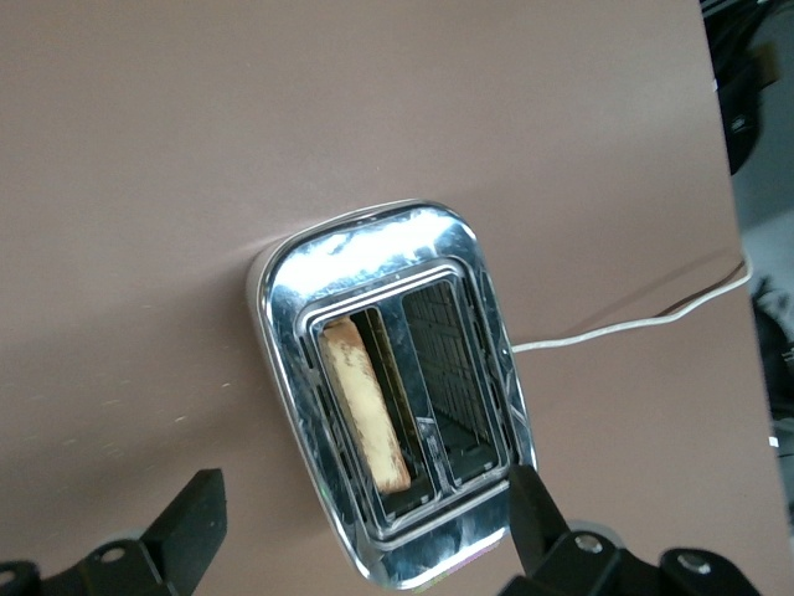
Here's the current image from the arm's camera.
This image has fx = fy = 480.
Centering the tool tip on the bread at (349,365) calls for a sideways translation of 2.1 cm left.
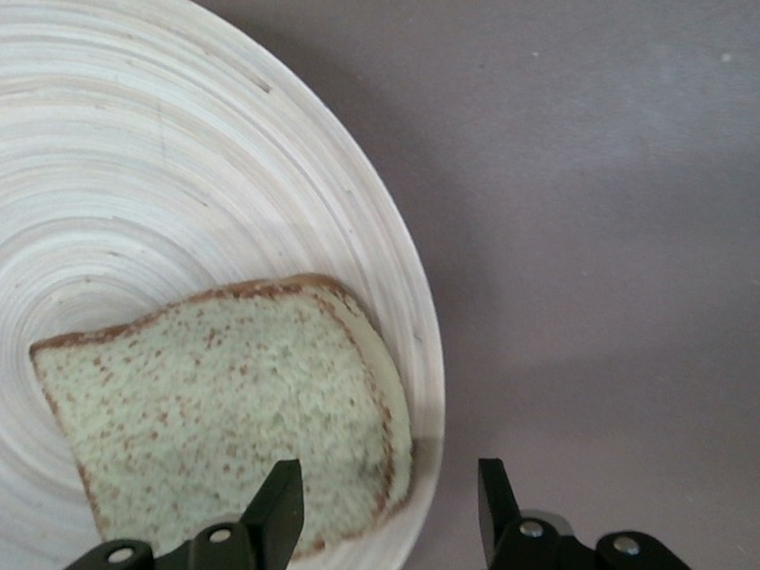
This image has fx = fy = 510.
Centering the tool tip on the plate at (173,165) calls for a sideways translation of 8.5 cm left.
